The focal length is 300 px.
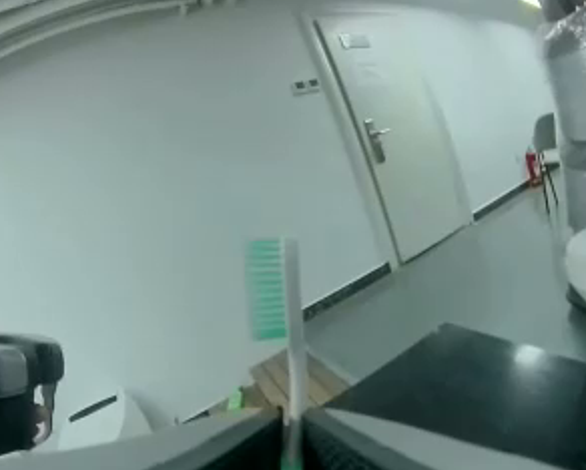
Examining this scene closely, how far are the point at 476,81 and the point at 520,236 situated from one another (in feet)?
5.996

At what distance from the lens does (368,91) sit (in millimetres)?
2241

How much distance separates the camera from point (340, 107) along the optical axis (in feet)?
7.028

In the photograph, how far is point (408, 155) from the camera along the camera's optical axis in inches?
93.41

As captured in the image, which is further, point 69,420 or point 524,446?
point 69,420

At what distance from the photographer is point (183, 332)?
68.42 inches

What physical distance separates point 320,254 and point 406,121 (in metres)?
1.351

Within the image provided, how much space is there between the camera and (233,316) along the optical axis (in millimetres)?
1855

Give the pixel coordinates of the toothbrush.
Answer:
(275,306)

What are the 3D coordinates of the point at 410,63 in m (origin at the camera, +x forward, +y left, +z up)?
(2.426, -1.035, 1.540)

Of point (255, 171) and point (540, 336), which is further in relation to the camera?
point (255, 171)

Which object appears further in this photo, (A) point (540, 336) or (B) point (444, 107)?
(B) point (444, 107)

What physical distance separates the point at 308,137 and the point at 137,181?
1.146 metres

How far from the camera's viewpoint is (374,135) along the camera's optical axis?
2248 mm

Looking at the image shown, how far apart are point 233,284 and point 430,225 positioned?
1.702 m

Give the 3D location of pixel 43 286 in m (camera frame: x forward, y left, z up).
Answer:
(1.457, 1.456, -0.277)

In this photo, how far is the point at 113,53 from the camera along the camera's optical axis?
1.608 metres

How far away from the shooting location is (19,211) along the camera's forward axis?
1.421 m
